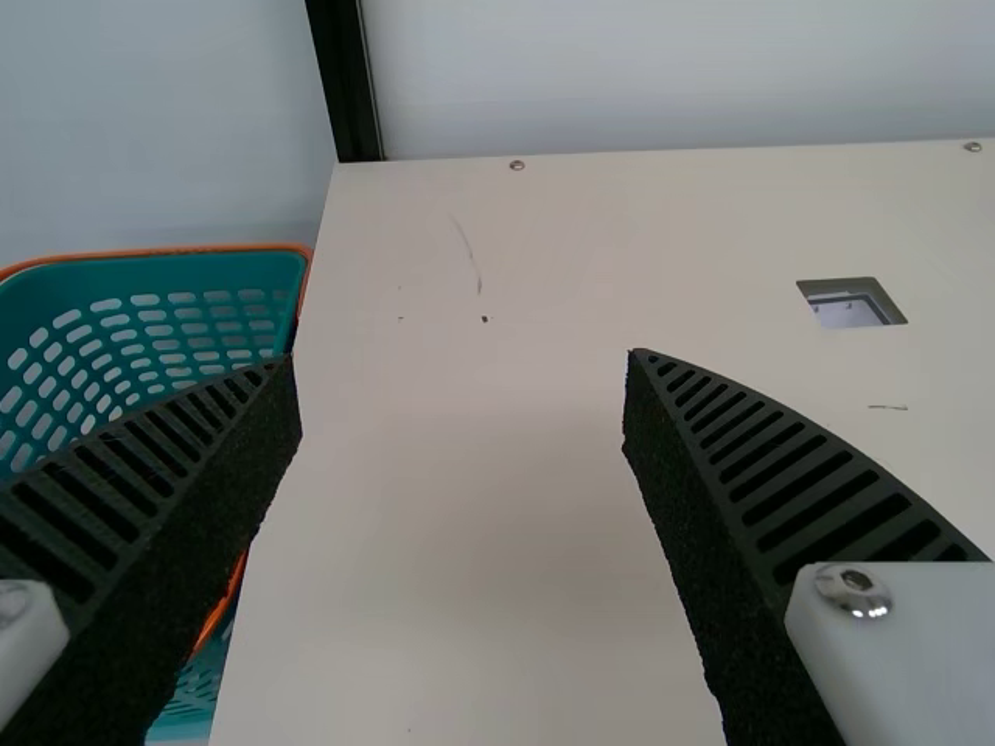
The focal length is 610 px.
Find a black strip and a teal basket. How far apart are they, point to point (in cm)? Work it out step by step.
Black strip: at (358, 109), depth ≈ 53.4 cm
Teal basket: at (109, 334), depth ≈ 57.6 cm
Offset across the image ≈ 31.7 cm
Depth offset = 57.6 − 53.4 = 4.2 cm
Distance = √(offset across the image² + depth offset²) = √(31.7² + 4.2²) = 32.0 cm
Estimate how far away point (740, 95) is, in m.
0.593
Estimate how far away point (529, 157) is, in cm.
56.6
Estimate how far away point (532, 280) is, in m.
0.449
